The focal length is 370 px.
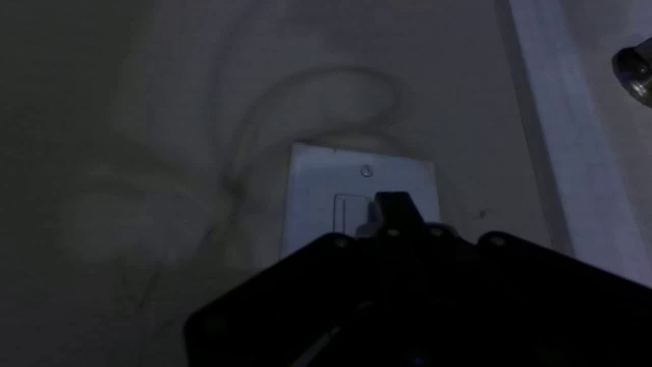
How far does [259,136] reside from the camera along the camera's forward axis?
0.652 feet

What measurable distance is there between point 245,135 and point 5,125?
108 mm

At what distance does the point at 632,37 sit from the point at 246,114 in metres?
0.339

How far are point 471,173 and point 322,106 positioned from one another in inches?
3.78

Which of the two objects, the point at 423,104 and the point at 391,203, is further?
the point at 423,104

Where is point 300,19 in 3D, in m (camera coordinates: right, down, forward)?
(-0.017, -0.104, 0.235)

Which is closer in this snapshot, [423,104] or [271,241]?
[271,241]

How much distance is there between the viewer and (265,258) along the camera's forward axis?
6.96 inches

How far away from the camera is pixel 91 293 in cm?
15.6

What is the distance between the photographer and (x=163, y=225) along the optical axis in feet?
0.564

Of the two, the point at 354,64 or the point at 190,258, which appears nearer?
the point at 190,258

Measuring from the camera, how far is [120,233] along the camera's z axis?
0.167 metres

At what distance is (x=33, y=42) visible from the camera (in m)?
0.190

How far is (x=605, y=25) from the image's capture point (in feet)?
1.044

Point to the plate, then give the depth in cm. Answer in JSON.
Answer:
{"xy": [319, 176], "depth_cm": 19.6}

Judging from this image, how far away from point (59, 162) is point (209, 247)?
0.079 meters

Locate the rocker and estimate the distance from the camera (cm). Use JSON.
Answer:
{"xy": [355, 211], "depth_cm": 19.2}

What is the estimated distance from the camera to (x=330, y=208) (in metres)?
0.190

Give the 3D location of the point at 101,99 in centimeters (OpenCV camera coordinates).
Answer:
(-11.4, -4.3, 18.7)
